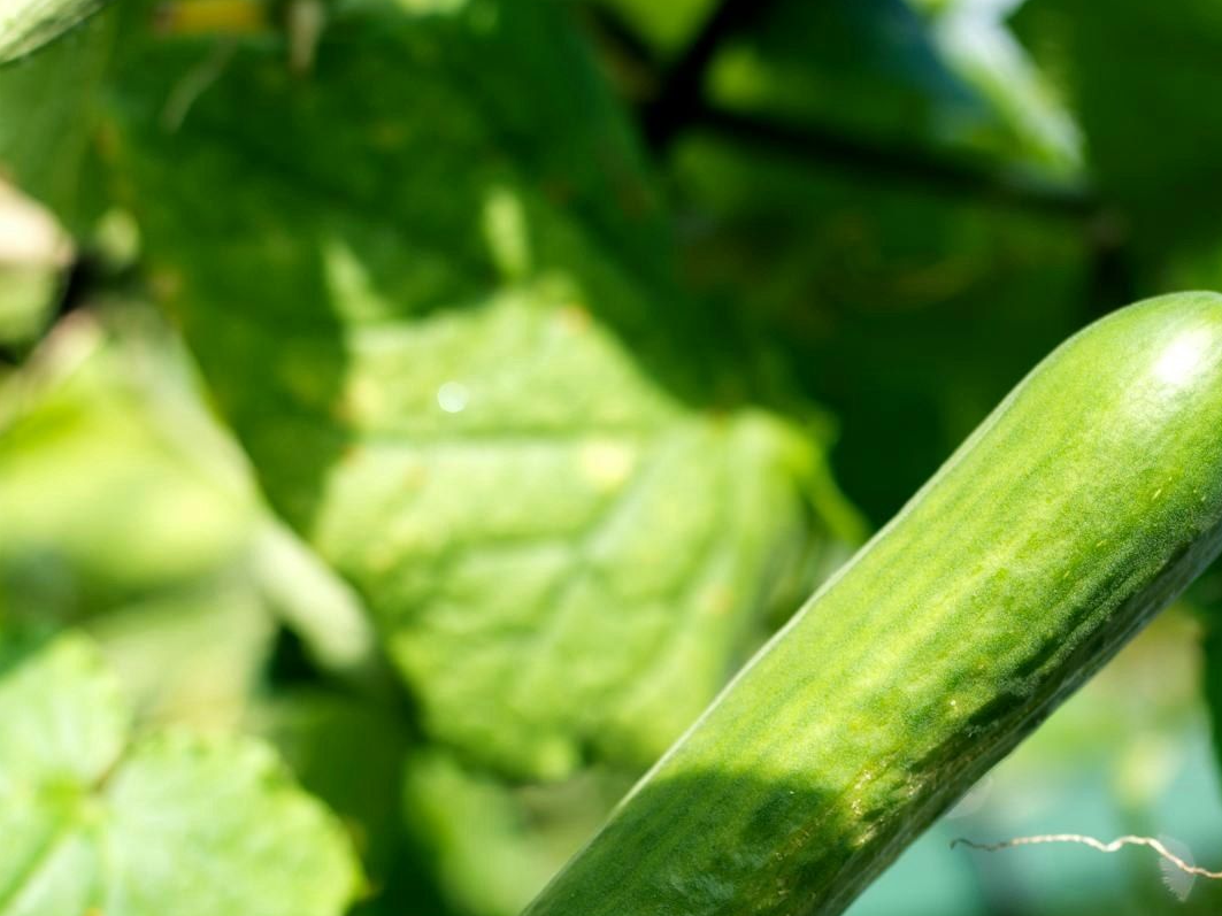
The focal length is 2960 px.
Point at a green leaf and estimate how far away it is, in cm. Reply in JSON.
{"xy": [476, 368], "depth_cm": 51.1}
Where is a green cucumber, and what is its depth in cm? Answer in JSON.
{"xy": [839, 751], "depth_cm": 36.0}
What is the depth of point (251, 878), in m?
0.46
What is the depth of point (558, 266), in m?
0.52
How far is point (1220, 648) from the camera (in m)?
0.50
